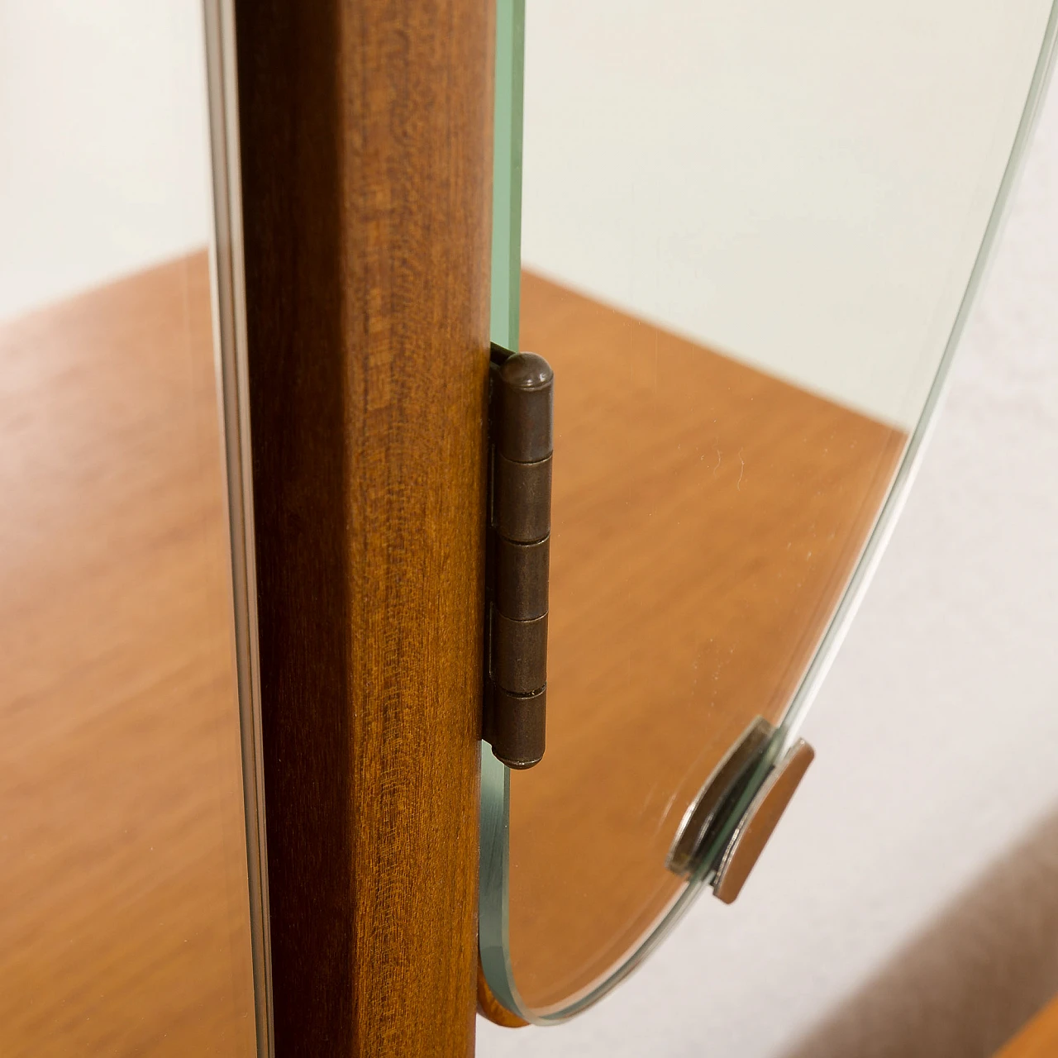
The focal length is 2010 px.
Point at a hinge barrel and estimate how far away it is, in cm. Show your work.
Pixel: (518, 555)
Endpoints: (516, 765), (525, 352)
Size in the image = √((525 - 516)² + (765 - 352)²) = 413 px
Physical size ≈ 5.5 cm
Depth = focal length · physical size / size in the image = 2010 · 5.5 / 413 = 26.8 cm
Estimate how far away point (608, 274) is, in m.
0.275
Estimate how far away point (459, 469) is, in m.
0.259
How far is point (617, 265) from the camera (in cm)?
27.6
